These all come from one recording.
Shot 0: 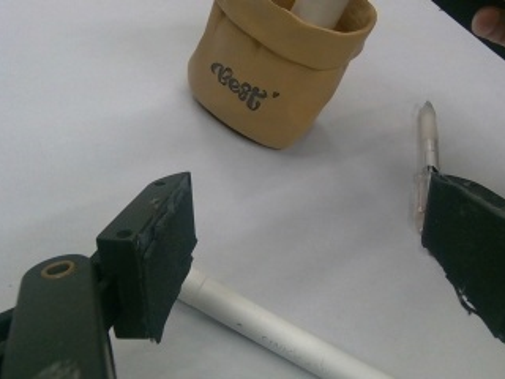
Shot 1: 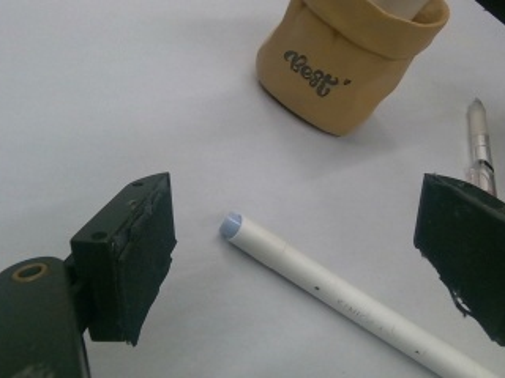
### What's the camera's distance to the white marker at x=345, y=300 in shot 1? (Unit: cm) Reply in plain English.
From the lens, the white marker at x=345, y=300 in shot 1 is about 14.1 cm away.

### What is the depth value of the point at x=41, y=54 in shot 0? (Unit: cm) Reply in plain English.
Looking through the camera, the point at x=41, y=54 in shot 0 is about 19.8 cm away.

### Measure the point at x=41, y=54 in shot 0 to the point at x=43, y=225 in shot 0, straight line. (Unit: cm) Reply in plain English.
The straight-line distance between the point at x=41, y=54 in shot 0 and the point at x=43, y=225 in shot 0 is 11.1 cm.

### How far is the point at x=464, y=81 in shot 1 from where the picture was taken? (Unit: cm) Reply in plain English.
The distance between the camera and the point at x=464, y=81 in shot 1 comes out to 31.1 cm.

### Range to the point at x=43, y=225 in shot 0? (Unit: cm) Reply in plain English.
From the lens, the point at x=43, y=225 in shot 0 is about 14.2 cm away.

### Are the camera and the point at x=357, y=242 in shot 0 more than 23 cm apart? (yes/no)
no

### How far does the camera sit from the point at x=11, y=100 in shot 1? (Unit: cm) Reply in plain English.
Judging by eye, the point at x=11, y=100 in shot 1 is 16.3 cm from the camera.

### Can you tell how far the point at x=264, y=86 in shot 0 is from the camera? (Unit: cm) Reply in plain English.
The distance from the camera to the point at x=264, y=86 in shot 0 is 16.7 cm.

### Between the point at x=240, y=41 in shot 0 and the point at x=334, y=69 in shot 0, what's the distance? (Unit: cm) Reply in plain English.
Going straight from the point at x=240, y=41 in shot 0 to the point at x=334, y=69 in shot 0 covers 4.6 cm.

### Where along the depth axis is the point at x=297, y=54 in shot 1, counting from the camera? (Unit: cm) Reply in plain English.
The point at x=297, y=54 in shot 1 appears at a camera distance of 18.4 cm.

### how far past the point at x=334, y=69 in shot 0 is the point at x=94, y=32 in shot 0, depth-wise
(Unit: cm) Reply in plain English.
From the viewpoint, the point at x=94, y=32 in shot 0 is farther than the point at x=334, y=69 in shot 0 by approximately 6.0 cm.

